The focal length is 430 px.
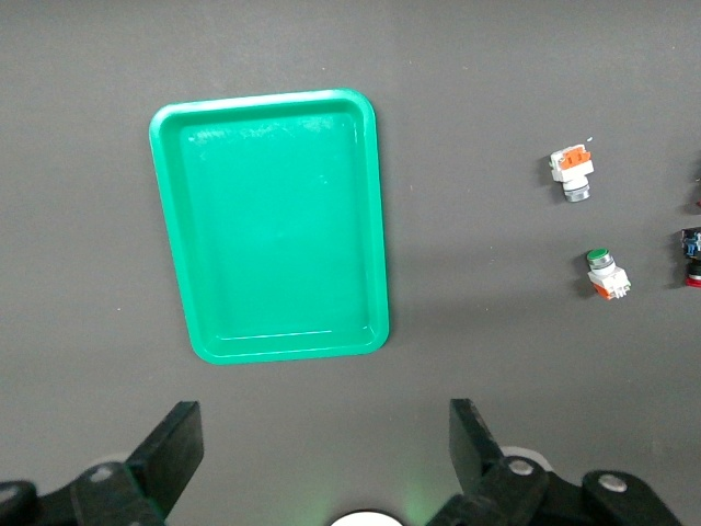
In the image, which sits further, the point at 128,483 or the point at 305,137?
the point at 305,137

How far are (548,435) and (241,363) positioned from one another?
0.468m

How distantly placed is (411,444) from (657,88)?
0.572 meters

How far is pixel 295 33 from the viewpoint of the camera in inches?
19.23

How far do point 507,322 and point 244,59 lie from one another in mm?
476

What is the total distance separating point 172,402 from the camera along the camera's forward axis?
0.618m

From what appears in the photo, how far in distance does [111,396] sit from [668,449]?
2.751ft

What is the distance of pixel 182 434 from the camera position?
0.136m

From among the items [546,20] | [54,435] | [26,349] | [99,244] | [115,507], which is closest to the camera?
[115,507]

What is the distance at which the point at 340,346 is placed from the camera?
56.5cm

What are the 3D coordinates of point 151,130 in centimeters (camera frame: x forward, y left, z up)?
(49.2, 23.6, 15.9)

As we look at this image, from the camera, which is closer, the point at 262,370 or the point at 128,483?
the point at 128,483

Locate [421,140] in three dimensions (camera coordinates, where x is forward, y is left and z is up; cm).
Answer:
(52.1, -8.3, 15.6)

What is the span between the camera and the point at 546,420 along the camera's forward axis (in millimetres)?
627

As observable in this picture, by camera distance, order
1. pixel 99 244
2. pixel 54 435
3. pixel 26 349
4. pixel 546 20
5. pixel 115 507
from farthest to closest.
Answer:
pixel 54 435 > pixel 26 349 > pixel 99 244 > pixel 546 20 > pixel 115 507

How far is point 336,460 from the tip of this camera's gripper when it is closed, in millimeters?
535

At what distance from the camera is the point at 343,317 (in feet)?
1.906

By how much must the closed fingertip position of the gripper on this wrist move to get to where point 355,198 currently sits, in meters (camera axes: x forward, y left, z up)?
(0.375, -0.012, 0.149)

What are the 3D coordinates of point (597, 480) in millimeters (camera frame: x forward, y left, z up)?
(99, -57, -50)

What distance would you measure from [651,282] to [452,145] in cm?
33.3

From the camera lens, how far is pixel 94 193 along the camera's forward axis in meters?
0.537

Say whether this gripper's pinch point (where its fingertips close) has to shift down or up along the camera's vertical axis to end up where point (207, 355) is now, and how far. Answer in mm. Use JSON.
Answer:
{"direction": "down", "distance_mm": 55}

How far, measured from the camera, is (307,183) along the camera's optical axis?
534 mm

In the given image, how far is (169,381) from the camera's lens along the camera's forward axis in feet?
1.998

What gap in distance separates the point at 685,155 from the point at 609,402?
1.161ft

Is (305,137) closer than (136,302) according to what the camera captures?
Yes

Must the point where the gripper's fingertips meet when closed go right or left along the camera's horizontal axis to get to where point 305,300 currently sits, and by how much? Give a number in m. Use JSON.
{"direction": "left", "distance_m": 0.056}
